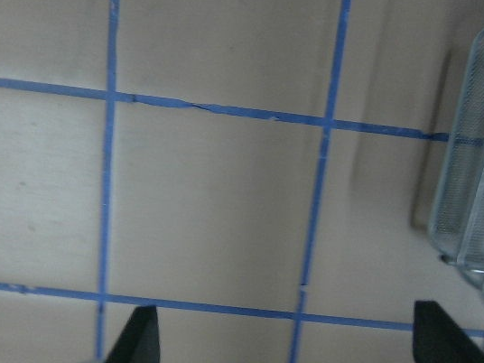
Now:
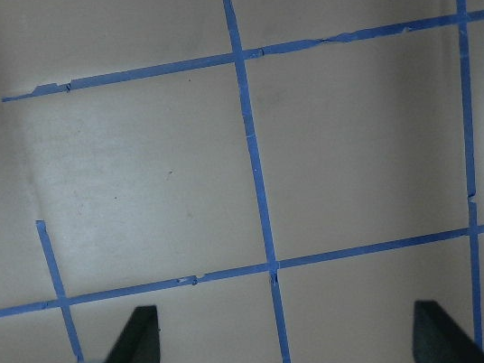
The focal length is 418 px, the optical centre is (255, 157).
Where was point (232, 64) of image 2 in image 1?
[103, 101]
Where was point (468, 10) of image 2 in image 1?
[334, 117]
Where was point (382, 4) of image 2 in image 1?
[257, 89]
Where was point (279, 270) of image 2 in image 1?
[107, 303]
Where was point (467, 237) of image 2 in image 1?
[291, 321]
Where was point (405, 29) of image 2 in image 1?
[273, 117]
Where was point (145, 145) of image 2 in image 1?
[4, 153]
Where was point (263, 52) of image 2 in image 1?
[134, 99]
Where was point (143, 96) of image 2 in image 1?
[12, 107]
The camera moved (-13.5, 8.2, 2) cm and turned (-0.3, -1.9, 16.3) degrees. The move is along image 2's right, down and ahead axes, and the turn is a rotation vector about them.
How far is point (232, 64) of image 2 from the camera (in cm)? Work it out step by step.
In image 1: (103, 101)
Lens distortion: small
Corrected for the turn = (103, 101) rotated by (0.3, 1.9, -16.3) degrees = (109, 142)
Shift in x = 109 − 232 = -123 px
Pixels from centre = 109 − 255 = -146 px
Depth = (focal length × move right − pixels from centre × move ahead) / shift = (418 × (-13.5) − (-146) × 2) / (-123) = (-5643 − (-292)) / (-123) = -5351 / (-123) = 43.5 cm
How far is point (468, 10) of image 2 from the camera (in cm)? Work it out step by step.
In image 1: (334, 117)
Lens distortion: small
Corrected for the turn = (334, 117) rotated by (0.3, 1.9, -16.3) degrees = (333, 92)
Shift in x = 333 − 468 = -135 px
Pixels from centre = 333 − 255 = 78 px
Depth = (focal length × move right − pixels from centre × move ahead) / shift = (418 × (-13.5) − 78 × 2) / (-135) = (-5643 − 156) / (-135) = -5799 / (-135) = 43.0 cm
